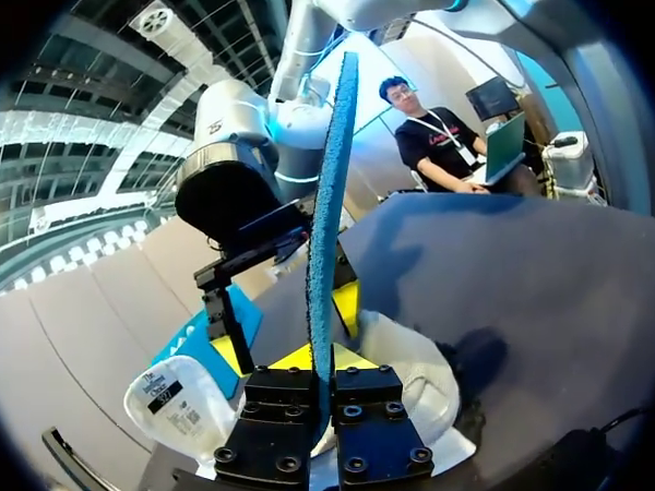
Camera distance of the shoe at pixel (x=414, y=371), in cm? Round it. Around 9 cm.
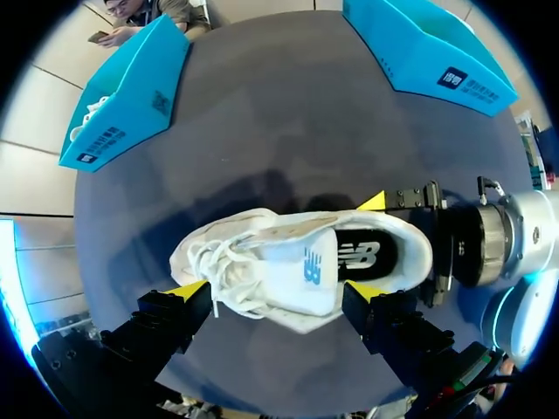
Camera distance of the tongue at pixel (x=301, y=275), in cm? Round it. Around 13 cm.
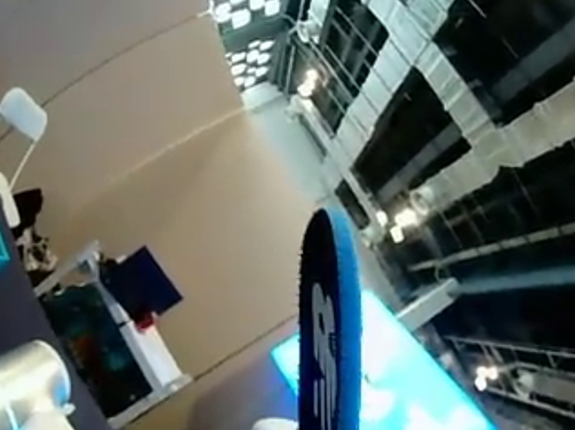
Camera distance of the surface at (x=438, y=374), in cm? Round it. Around 154 cm.
